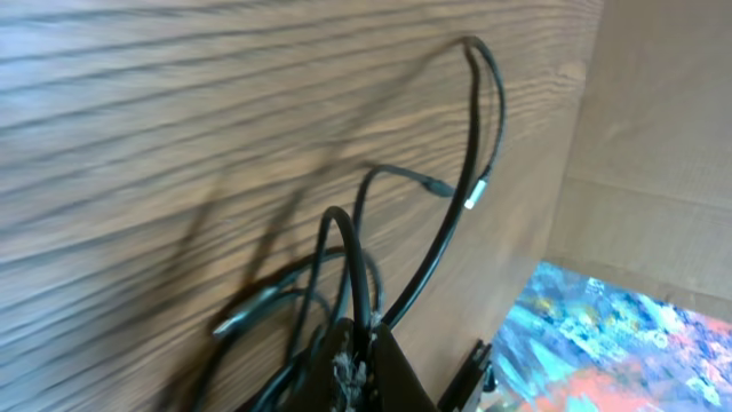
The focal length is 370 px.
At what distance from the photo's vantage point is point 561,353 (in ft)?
3.040

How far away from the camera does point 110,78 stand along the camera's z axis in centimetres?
9.8

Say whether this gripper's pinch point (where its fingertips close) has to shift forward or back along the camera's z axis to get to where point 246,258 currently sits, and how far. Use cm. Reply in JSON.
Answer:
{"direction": "forward", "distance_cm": 5.7}

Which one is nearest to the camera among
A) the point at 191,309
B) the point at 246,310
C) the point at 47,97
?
the point at 47,97

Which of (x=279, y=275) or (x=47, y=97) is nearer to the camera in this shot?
(x=47, y=97)

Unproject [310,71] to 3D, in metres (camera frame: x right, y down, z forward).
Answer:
(-0.023, -0.056, 0.153)

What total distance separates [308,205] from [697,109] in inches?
30.06

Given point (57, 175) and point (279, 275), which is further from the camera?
point (279, 275)

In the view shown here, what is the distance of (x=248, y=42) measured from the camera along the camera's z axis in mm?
128

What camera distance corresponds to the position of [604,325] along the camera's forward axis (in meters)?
0.848

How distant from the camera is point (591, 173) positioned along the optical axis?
75.7cm

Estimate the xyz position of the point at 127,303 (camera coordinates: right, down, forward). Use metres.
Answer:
(-0.077, 0.031, 0.118)

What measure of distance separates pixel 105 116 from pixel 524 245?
2.079 feet

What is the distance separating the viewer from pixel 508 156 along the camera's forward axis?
1.357 feet

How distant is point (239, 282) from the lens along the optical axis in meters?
0.152

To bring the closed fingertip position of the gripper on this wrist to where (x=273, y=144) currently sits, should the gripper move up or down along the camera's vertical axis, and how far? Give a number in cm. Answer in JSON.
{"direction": "up", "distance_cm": 5.8}

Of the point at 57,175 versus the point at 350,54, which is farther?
the point at 350,54

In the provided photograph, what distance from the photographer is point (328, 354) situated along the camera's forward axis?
0.237 ft

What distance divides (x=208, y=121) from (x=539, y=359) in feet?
3.521

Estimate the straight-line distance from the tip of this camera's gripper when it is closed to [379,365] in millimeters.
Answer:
27

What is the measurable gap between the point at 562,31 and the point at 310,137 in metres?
0.444

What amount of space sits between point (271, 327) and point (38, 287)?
0.313 ft

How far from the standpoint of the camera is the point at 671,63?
0.628 metres

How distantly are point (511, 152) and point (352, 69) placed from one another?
0.303m

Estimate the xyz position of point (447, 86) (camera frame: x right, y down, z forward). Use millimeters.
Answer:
(55, -82, 253)

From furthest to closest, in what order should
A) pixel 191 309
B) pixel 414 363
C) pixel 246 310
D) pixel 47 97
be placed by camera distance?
pixel 414 363
pixel 246 310
pixel 191 309
pixel 47 97

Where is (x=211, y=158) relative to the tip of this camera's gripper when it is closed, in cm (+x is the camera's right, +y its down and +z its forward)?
(-5.3, -5.0, 3.2)
